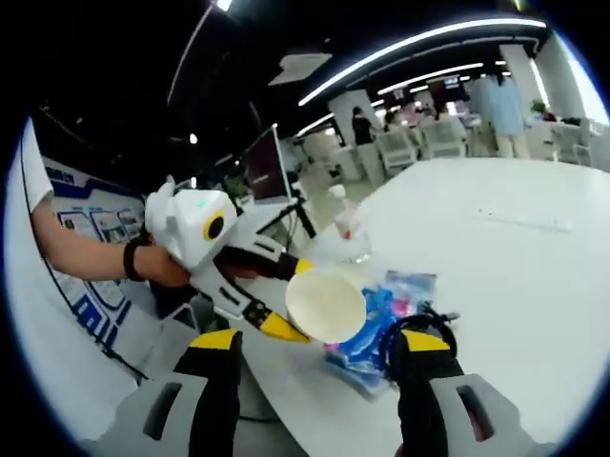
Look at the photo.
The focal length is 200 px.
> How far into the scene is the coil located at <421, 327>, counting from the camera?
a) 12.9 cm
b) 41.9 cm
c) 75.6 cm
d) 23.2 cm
d)
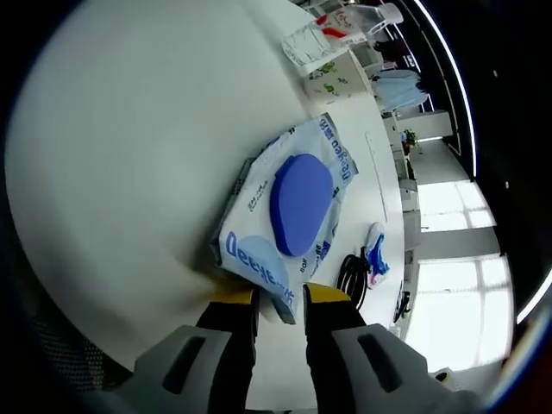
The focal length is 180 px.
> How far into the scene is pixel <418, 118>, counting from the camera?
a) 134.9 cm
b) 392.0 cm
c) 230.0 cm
b)
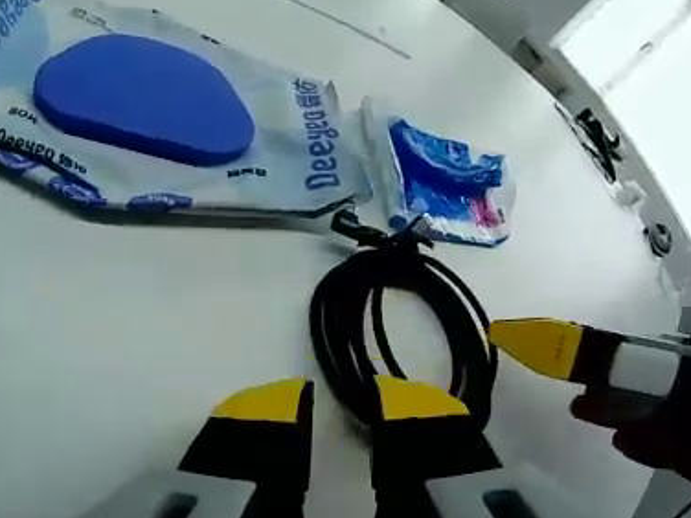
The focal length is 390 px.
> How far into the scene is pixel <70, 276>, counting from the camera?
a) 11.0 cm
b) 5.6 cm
a)
